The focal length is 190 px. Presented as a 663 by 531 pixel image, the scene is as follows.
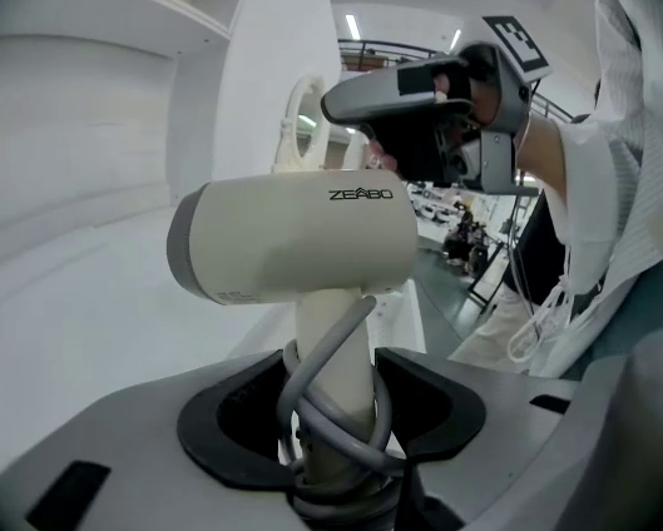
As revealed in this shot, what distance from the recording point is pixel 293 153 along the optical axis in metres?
1.164

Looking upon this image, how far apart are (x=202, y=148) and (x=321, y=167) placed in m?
1.562

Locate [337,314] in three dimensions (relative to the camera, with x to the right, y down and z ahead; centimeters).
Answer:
(0.3, 2.5, 9.3)

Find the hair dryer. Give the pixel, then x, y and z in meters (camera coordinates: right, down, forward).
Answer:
(297,239), at (-0.015, -0.012, 0.084)

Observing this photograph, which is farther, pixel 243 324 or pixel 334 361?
pixel 243 324

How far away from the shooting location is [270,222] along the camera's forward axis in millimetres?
83

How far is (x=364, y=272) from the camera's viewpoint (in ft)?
0.304

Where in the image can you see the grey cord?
(310, 366)

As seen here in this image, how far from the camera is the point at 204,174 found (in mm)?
443

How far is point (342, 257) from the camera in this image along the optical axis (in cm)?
8.8

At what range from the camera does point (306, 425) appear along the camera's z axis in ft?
0.253

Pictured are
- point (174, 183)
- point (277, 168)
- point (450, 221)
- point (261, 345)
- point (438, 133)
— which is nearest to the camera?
point (438, 133)

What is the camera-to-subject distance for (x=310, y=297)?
9.6cm

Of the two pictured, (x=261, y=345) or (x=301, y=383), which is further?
(x=261, y=345)

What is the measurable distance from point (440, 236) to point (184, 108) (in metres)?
3.857

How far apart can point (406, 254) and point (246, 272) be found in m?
0.078

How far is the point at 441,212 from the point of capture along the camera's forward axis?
10.598ft

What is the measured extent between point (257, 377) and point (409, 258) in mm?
90

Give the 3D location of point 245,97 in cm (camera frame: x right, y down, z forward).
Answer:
(-38.8, -75.9, 62.8)
